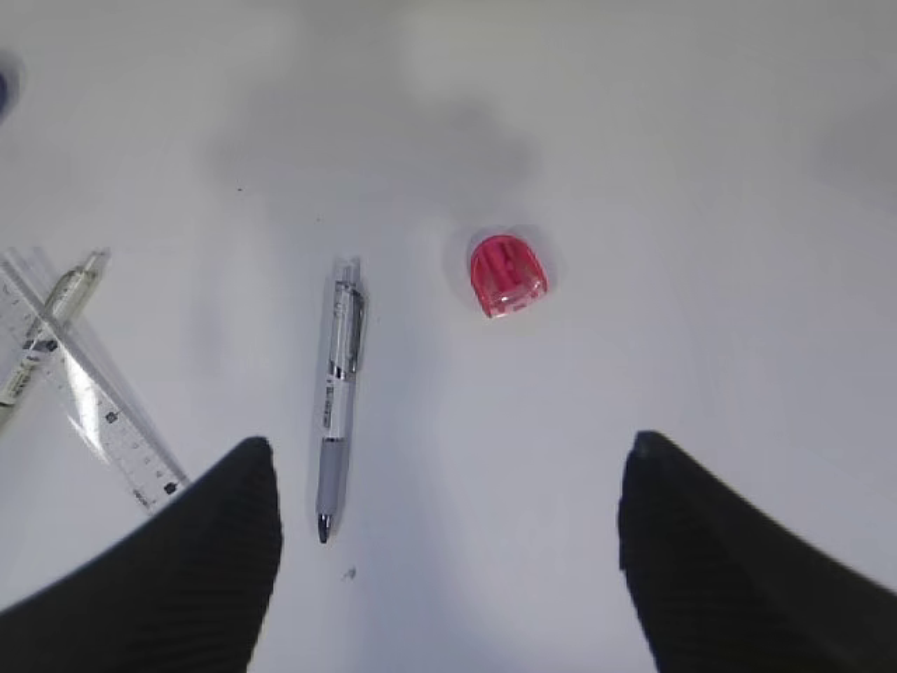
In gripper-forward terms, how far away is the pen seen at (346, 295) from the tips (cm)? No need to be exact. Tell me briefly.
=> Around 24 cm to go.
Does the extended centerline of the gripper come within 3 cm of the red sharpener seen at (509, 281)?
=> No
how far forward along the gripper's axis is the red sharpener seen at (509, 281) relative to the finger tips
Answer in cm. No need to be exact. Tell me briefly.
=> 23 cm from the fingertips.
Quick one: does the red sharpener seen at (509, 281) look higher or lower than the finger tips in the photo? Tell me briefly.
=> The red sharpener seen at (509, 281) is higher in the photo.
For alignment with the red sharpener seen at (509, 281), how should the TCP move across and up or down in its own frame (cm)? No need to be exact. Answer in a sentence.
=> Go 4 cm to the right and 6 cm down.
